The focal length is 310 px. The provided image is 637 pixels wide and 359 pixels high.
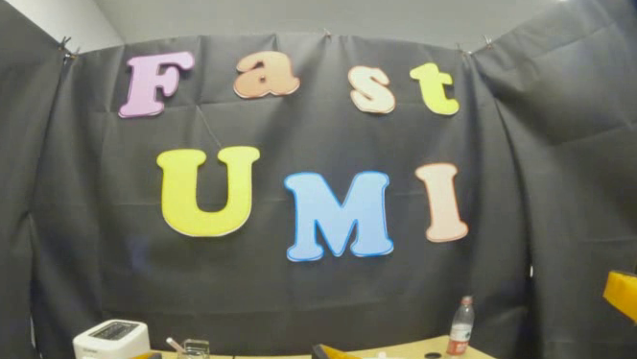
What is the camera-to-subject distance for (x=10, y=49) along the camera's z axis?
660 millimetres

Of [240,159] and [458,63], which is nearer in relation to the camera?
[240,159]

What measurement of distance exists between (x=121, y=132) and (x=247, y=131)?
491 mm

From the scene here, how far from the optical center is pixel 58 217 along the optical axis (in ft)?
2.610

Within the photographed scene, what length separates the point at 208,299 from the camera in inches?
34.50

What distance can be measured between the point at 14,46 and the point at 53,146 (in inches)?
23.14

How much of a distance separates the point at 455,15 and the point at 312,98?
7.689 ft

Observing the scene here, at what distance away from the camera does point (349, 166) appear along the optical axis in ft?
3.681

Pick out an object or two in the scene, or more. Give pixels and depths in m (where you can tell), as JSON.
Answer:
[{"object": "small clear glass container", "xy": [193, 349]}, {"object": "white boxy toaster", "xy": [110, 342], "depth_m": 0.481}]

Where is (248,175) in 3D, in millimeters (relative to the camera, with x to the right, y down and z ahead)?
(-234, -18, 1020)

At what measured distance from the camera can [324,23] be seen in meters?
2.561

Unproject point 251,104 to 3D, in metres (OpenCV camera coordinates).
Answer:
(-0.243, -0.331, 1.124)

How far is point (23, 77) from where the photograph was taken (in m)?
0.759

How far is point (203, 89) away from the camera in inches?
43.66

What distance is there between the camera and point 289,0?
230.0 centimetres

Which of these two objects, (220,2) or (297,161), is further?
(220,2)

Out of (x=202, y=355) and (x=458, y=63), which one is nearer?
(x=202, y=355)

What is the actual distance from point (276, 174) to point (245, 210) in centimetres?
18.2
